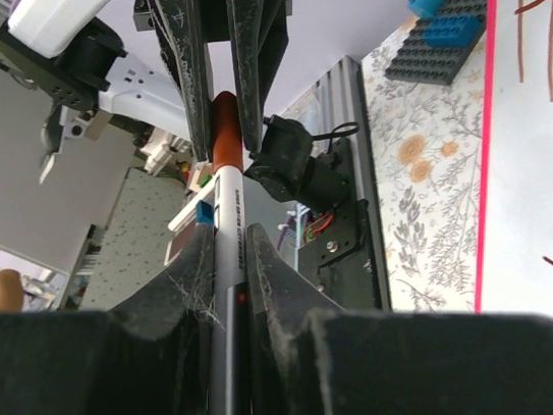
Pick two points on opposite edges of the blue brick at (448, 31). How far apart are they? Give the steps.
Physical size ≈ 6.4 cm
Edge pixels: (424, 31), (477, 31)
Size in pixels = 477 - 424 = 53 px
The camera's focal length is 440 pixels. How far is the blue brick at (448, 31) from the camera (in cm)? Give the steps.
Distance from the camera = focal length · physical size / size in pixels = 440 · 6.4 / 53 = 53.1 cm
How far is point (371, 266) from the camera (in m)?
0.494
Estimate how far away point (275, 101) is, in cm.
89.8
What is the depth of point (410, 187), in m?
0.502
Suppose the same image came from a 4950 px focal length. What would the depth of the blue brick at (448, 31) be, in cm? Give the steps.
Distance from the camera = focal length · physical size / size in pixels = 4950 · 6.4 / 53 = 597.7 cm
